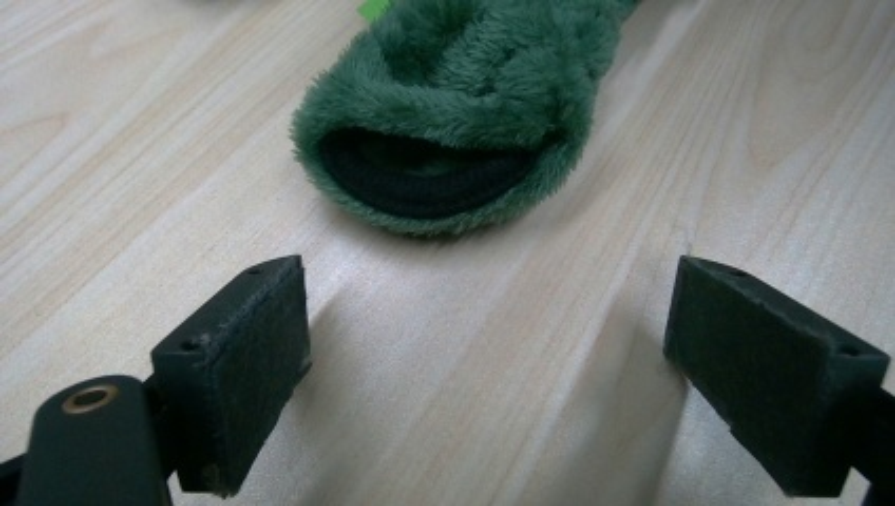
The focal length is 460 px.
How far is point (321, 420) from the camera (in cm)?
9.8
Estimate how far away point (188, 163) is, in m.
0.12
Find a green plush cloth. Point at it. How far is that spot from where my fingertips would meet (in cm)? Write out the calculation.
Where the fingertips would meet: at (486, 283), depth ~ 11.4 cm
Green plush cloth: at (442, 121), depth ~ 9.7 cm
Forward = object depth - fingertip depth = 9.7 - 11.4 = -1.7 cm
Right of the fingertips ~ -1.1 cm
Down from the fingertips ~ -3.5 cm
Distance = sqrt(forward**2 + right**2 + down**2) = sqrt((-1.7)**2 + (-1.1)**2 + (-3.5)**2) = 4.0 cm
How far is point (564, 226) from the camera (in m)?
0.12
